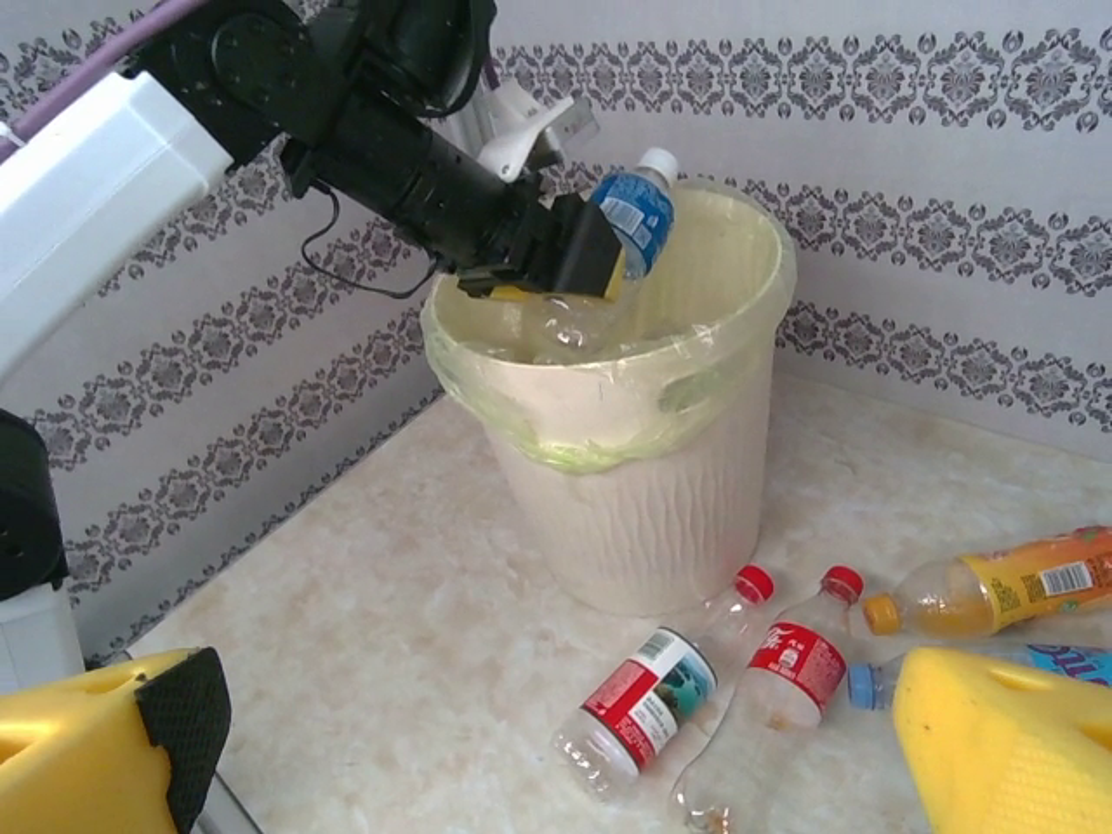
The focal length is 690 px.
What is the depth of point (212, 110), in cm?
29.3
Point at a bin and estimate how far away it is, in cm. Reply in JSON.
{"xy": [631, 456], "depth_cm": 45.4}
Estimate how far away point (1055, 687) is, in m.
0.077
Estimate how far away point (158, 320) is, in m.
0.697
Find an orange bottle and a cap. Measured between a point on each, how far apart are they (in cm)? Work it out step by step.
Orange bottle: pixel (970, 595), depth ≈ 51.2 cm
Cap: pixel (754, 582), depth ≈ 57.2 cm
Difference across the image ≈ 14.7 cm
Depth difference = 57.2 − 51.2 = 6.0 cm
Distance = √(difference across the image² + depth difference²) = √(14.7² + 6.0²) = 15.9 cm
